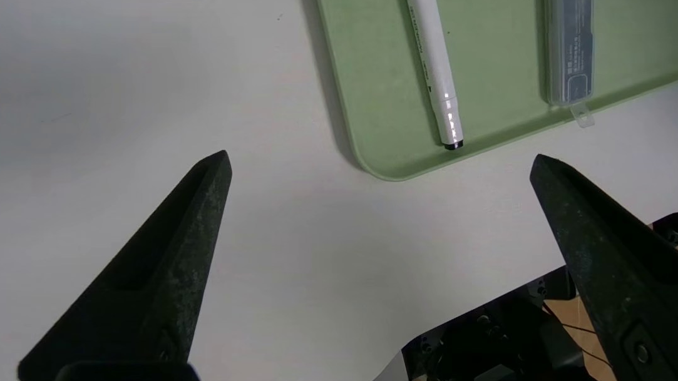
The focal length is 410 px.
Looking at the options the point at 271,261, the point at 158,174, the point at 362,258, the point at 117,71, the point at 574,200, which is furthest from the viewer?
the point at 362,258

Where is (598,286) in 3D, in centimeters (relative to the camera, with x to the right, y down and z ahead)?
(5.9, 2.2, 9.0)

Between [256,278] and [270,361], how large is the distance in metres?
0.068

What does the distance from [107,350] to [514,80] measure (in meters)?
0.303

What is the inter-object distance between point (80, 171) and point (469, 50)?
0.835 feet

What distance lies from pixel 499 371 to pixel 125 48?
494 mm

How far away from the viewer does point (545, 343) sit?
0.397 m

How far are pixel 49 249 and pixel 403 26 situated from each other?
0.249 meters

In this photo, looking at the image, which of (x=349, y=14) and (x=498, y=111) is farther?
(x=498, y=111)

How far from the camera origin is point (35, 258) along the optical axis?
0.229m

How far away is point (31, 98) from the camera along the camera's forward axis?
209 millimetres

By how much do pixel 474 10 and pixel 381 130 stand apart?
105 mm

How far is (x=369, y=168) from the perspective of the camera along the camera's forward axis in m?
0.265

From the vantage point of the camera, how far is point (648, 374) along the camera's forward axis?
0.075 meters

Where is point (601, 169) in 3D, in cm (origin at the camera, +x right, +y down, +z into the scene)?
(23.5, -1.9, 35.0)

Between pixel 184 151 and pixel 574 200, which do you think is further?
pixel 184 151

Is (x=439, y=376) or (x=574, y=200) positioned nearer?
(x=574, y=200)

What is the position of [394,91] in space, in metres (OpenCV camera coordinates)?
(0.037, -0.066, 0.266)

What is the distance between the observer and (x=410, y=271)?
313 mm

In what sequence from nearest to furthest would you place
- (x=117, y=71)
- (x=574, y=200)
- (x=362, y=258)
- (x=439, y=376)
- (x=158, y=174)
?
(x=574, y=200) → (x=117, y=71) → (x=158, y=174) → (x=362, y=258) → (x=439, y=376)

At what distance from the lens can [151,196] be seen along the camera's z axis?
0.240 m

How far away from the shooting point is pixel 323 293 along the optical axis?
293 mm

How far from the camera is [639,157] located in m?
0.363
